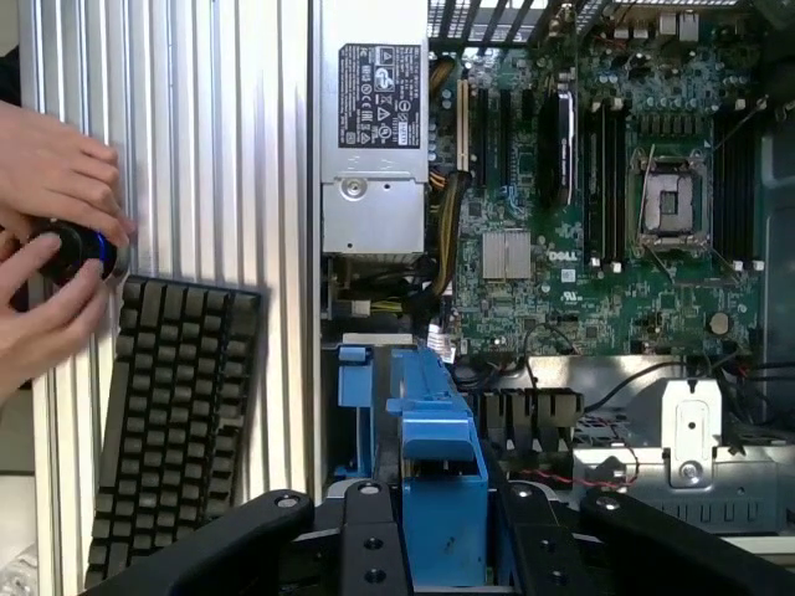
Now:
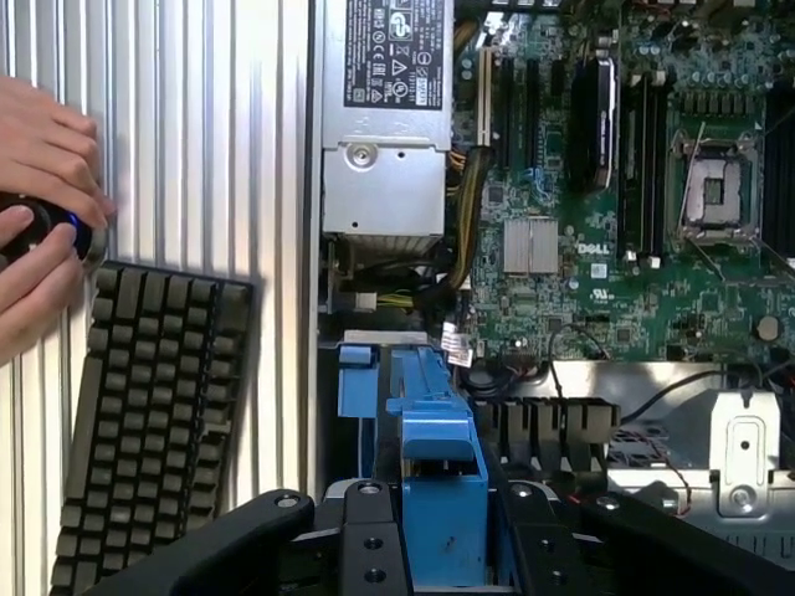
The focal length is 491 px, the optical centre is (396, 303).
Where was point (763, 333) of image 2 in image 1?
[715, 328]
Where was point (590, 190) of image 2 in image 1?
[556, 206]
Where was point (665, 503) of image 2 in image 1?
[615, 474]
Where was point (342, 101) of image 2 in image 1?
[336, 143]
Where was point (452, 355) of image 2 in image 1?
[439, 353]
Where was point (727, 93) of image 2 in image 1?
[678, 115]
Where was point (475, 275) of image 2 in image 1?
[458, 281]
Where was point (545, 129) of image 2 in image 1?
[518, 150]
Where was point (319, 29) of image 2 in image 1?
[316, 83]
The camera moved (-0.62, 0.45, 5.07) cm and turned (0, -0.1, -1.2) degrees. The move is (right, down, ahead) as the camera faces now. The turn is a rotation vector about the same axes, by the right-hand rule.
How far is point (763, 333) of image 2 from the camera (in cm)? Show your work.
Match in image 1: (715, 328)
Lens distortion: small
Without the rotation = (715, 328) rotated by (0, 0.1, 1.2) degrees = (716, 335)
Parallax in x = 716 - 763 = -47 px
Pixels from centre = 716 - 396 = 320 px
Depth = (focal length * move right - pixels from centre * move ahead) / parallax = (491 * (-0.62) - 320 * 5.07) / (-47) = (-304.42 - 1622.4) / (-47) = -1926.82 / (-47) = 41.0 cm
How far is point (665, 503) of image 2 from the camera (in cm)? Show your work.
Match in image 1: (615, 474)
Lens distortion: small
Without the rotation = (615, 474) rotated by (0, 0.1, 1.2) degrees = (612, 479)
Parallax in x = 612 - 665 = -53 px
Pixels from centre = 612 - 396 = 216 px
Depth = (focal length * move right - pixels from centre * move ahead) / parallax = (491 * (-0.62) - 216 * 5.07) / (-53) = (-304.42 - 1095.12) / (-53) = -1399.54 / (-53) = 26.4 cm
